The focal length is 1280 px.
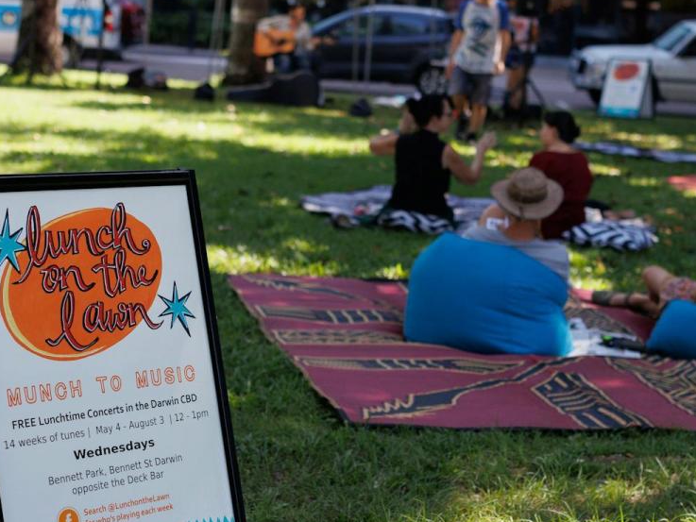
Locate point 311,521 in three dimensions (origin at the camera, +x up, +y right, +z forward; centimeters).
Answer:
(-75, -11, 368)

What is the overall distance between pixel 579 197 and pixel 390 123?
8.05m

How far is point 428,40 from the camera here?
2204cm

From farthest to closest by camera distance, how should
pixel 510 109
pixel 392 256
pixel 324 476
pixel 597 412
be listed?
1. pixel 510 109
2. pixel 392 256
3. pixel 597 412
4. pixel 324 476

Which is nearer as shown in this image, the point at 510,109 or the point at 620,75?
the point at 510,109

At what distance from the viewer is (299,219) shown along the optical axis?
28.3ft

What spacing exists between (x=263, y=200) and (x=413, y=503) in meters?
5.58

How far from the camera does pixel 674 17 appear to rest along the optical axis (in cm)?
3662

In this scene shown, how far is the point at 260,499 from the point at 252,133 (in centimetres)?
1000

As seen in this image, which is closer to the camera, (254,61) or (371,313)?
(371,313)

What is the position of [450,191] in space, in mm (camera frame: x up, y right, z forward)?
(583, 859, 10656)

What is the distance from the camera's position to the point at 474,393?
4970 mm

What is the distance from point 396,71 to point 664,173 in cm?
1006

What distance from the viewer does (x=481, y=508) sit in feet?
12.5

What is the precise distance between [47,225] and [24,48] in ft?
52.9

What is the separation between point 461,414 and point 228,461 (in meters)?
1.80

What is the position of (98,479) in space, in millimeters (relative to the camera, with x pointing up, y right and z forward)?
(-477, -545, 2811)

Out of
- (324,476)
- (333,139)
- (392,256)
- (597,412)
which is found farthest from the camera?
(333,139)

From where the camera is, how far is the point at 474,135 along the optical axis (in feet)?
47.0

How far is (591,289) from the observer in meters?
7.34

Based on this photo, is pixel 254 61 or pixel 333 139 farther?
pixel 254 61

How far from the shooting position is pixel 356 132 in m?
14.6

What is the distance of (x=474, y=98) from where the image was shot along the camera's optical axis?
46.0 ft
